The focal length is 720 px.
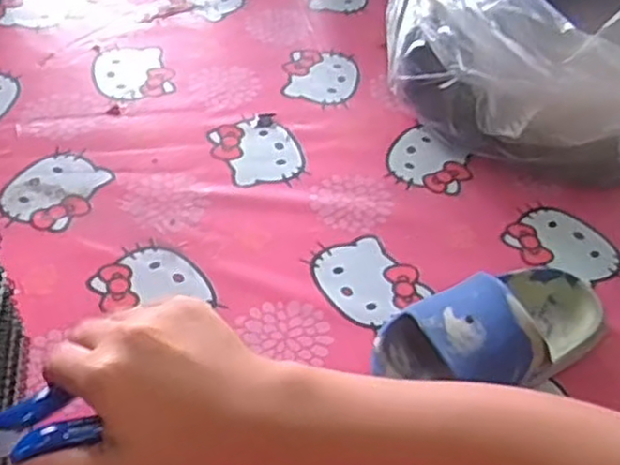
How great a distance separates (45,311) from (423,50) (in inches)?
14.43

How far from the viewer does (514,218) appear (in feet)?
1.973

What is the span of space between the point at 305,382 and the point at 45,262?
0.914ft

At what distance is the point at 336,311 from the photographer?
523mm

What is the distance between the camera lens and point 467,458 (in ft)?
1.080

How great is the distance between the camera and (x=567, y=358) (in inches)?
19.00

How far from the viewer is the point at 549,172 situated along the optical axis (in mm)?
609

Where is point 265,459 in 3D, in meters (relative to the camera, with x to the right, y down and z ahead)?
(-0.020, 0.102, 0.327)

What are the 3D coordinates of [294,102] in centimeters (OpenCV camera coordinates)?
(-1.5, -12.1, 67.2)

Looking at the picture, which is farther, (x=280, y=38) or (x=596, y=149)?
(x=280, y=38)

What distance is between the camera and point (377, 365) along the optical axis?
18.76 inches

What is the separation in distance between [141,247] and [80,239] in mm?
47

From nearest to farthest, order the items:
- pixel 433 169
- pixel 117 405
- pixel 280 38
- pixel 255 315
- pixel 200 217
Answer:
pixel 117 405 < pixel 255 315 < pixel 200 217 < pixel 433 169 < pixel 280 38

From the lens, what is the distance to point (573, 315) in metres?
0.522

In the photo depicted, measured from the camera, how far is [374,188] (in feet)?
1.989

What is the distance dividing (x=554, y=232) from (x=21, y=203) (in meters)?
0.424

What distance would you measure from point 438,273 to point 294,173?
14.6cm

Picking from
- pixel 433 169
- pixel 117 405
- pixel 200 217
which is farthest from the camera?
pixel 433 169

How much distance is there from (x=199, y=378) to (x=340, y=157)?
1.121 feet

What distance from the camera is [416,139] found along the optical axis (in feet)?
2.126

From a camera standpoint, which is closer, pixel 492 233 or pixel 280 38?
pixel 492 233

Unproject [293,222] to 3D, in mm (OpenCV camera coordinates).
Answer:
(-14, -8, 574)

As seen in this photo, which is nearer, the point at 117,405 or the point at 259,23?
the point at 117,405
